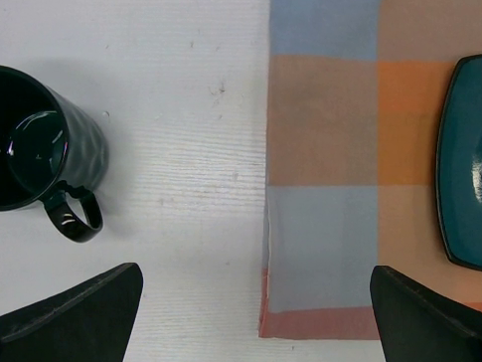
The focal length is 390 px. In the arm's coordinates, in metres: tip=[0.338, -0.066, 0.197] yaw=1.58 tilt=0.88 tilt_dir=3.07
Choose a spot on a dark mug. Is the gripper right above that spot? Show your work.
Dark mug: pixel (28, 147)
Going straight down, the gripper lands at: (243, 246)
Error right in the image: about -0.172 m
Error up in the image: about 0.080 m
Image right, in the arm's axes = (cos(yaw), sin(yaw)) = (cos(1.58), sin(1.58)) = (-0.009, 1.000)
Image up, in the arm's axes = (-sin(yaw), cos(yaw)) = (-1.000, -0.009)
Move = error right * image right + error up * image up = -0.172 * (-0.009, 1.000) + 0.080 * (-1.000, -0.009) = (-0.078, -0.173) m
Target = tip + move = (0.338, -0.066) + (-0.078, -0.173) = (0.260, -0.239) m
Length of the move = sqrt((-0.078)^2 + (-0.173)^2) = 0.190 m
Lined up (within 0.02 m)? 0.190 >= 0.02, so no
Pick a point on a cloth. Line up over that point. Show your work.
Cloth: pixel (366, 53)
Going straight down, the gripper lands at: (243, 246)
Error right in the image: about 0.103 m
Error up in the image: about 0.163 m
Image right, in the arm's axes = (cos(yaw), sin(yaw)) = (cos(1.58), sin(1.58)) = (-0.009, 1.000)
Image up, in the arm's axes = (-sin(yaw), cos(yaw)) = (-1.000, -0.009)
Move = error right * image right + error up * image up = 0.103 * (-0.009, 1.000) + 0.163 * (-1.000, -0.009) = (-0.164, 0.102) m
Target = tip + move = (0.338, -0.066) + (-0.164, 0.102) = (0.174, 0.036) m
Length of the move = sqrt((-0.164)^2 + 0.102^2) = 0.193 m
Lined up to begin with (within 0.02 m)? 0.193 >= 0.02, so no
